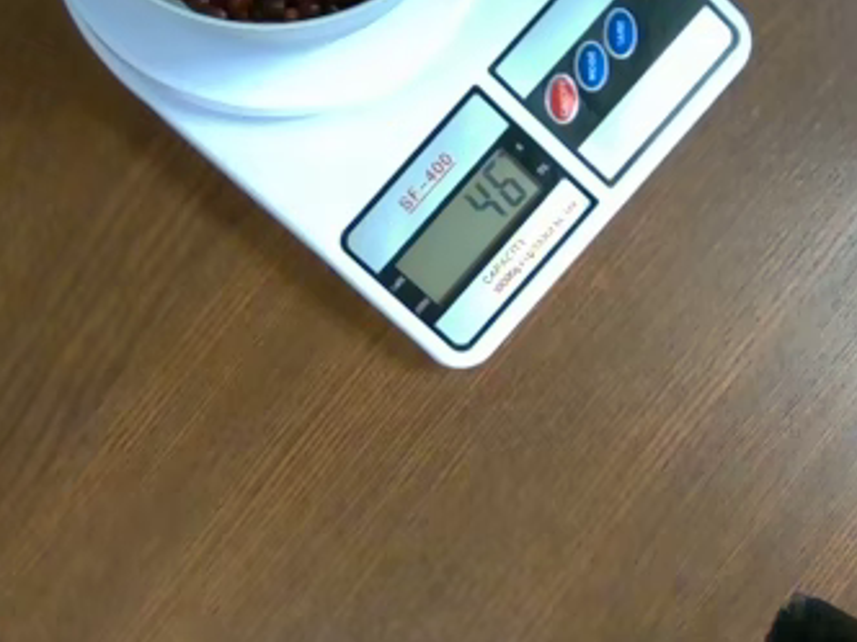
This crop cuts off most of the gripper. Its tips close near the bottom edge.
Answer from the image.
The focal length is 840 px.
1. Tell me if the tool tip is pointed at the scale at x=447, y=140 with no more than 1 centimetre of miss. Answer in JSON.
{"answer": false}
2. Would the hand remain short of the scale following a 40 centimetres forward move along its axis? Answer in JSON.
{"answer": false}
